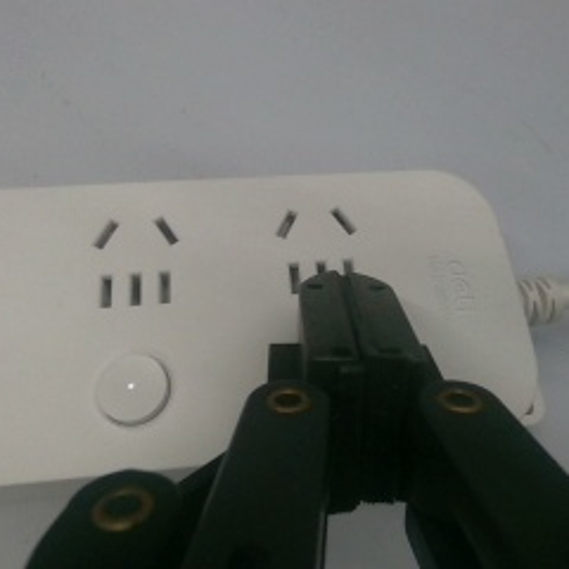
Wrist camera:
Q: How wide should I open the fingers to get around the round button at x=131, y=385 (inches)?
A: I'd estimate 0.6 in.
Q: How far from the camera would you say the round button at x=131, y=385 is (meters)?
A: Its depth is about 0.105 m.
